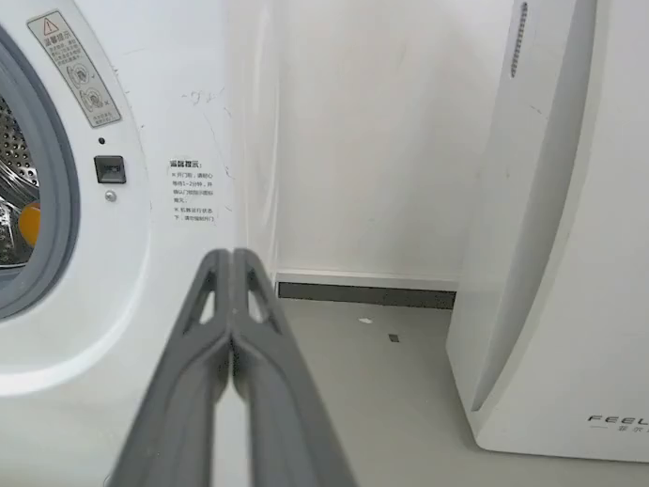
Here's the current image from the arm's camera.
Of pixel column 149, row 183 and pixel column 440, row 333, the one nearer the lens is pixel column 149, row 183.
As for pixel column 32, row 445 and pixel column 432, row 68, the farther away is pixel column 432, row 68.
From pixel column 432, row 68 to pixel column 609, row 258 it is 15.7 inches.
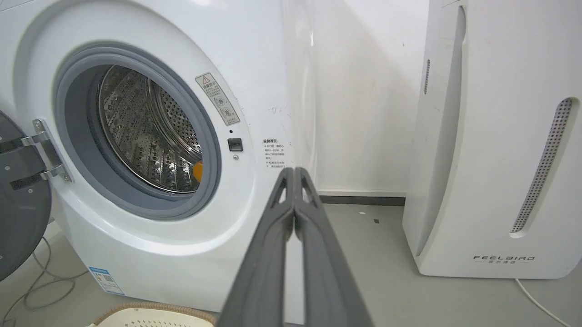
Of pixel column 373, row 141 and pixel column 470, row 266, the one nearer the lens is pixel column 470, row 266.
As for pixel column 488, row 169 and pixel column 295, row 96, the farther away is pixel column 488, row 169.
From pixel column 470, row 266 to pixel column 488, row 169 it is 12.0 inches.
